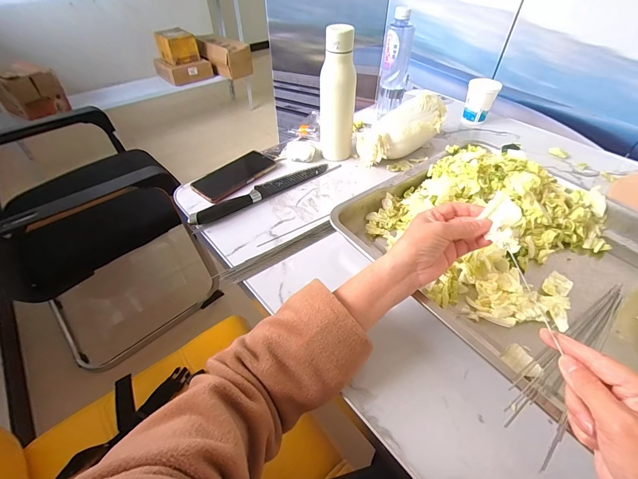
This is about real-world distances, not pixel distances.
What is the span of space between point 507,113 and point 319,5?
0.705 m

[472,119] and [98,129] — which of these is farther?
[98,129]

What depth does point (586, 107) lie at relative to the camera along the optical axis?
88.2 cm

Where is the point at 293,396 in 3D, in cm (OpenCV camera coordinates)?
(-2.5, 15.7, 31.4)

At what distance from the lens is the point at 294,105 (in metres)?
1.230

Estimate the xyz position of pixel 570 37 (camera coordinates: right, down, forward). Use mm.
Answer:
(662, -530, 824)

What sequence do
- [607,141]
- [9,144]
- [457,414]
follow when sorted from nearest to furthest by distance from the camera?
1. [457,414]
2. [607,141]
3. [9,144]

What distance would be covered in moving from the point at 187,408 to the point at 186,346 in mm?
493

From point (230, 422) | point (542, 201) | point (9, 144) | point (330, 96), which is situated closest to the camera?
point (230, 422)

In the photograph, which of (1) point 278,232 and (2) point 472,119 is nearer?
(1) point 278,232

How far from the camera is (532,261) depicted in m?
0.481

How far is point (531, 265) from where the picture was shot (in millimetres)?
487

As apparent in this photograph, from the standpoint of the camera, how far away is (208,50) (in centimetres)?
224.6

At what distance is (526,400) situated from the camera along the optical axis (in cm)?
29.0

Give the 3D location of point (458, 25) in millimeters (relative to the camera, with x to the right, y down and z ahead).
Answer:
(416, -635, 931)

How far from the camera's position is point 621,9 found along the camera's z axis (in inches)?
29.40

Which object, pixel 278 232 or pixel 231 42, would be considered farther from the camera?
pixel 231 42

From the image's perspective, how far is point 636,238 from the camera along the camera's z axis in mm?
482

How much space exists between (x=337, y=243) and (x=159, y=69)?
2.322 m

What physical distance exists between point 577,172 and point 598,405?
1.922 feet

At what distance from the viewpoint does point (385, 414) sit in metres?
0.333

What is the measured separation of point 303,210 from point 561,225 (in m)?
0.421

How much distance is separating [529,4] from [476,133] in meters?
0.378
